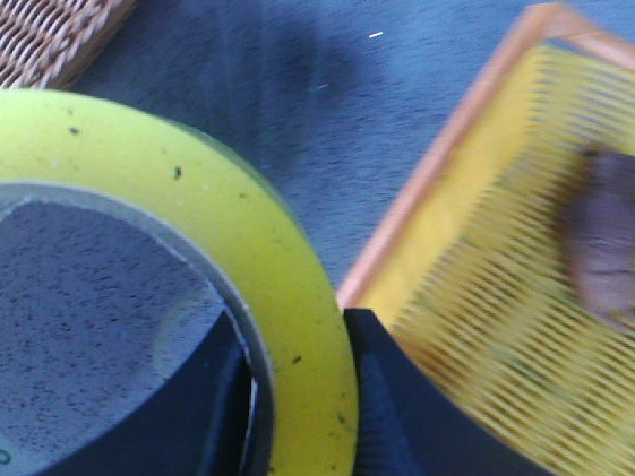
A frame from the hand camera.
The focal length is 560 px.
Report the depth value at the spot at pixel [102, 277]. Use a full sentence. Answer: The spot at pixel [102, 277] appears at a camera distance of 33.1 centimetres.
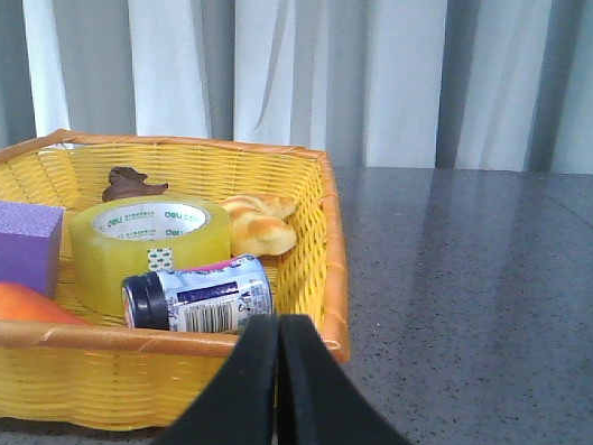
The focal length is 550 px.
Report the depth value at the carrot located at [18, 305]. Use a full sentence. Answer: The carrot located at [18, 305] appears at a camera distance of 28.6 centimetres.
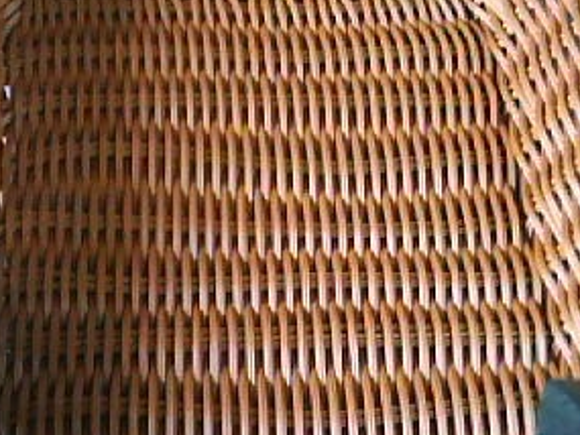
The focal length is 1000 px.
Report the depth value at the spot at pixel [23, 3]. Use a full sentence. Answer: The spot at pixel [23, 3] appears at a camera distance of 35.9 centimetres.
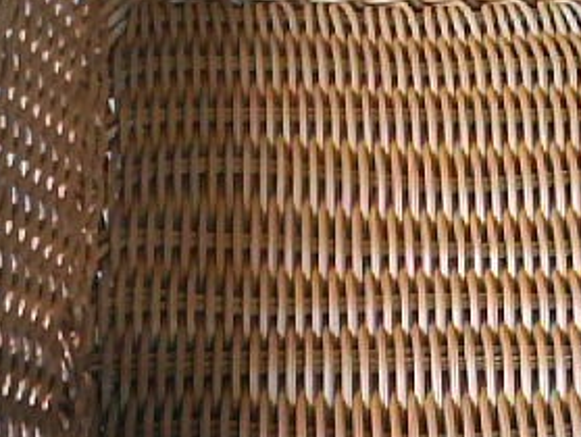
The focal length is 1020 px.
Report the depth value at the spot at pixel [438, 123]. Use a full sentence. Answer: The spot at pixel [438, 123] appears at a camera distance of 33.7 centimetres.
